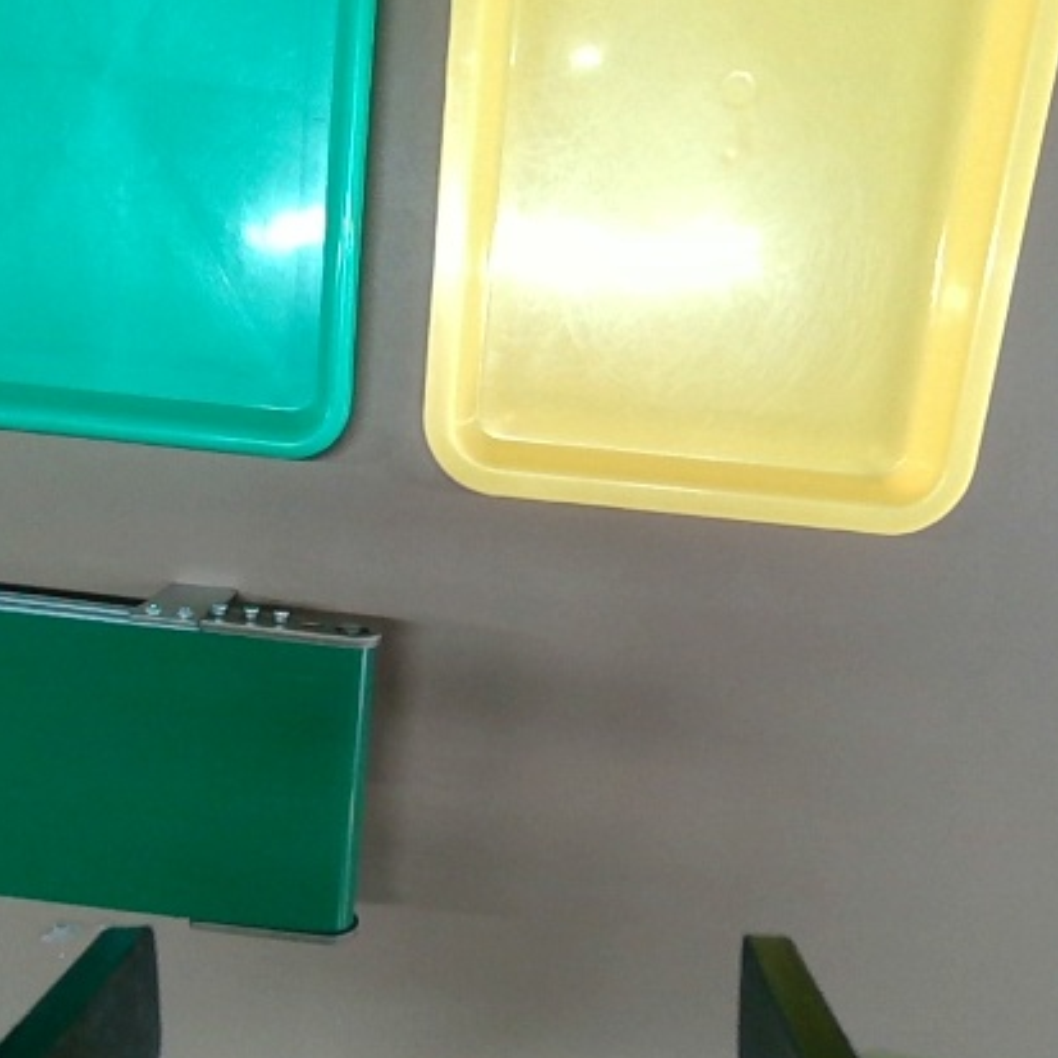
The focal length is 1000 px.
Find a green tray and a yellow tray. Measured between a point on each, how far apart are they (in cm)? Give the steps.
Green tray: pixel (93, 185), depth ≈ 47.4 cm
Yellow tray: pixel (736, 198), depth ≈ 46.9 cm
Difference across the image ≈ 30.8 cm
Depth difference = 47.4 - 46.9 = 0.5 cm
Straight-line distance = √(difference across the image² + depth difference²) = √(30.8² + 0.5²) = 30.8 cm
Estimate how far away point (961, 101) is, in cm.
45.5
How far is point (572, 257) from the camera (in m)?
0.478
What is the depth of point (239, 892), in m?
0.489
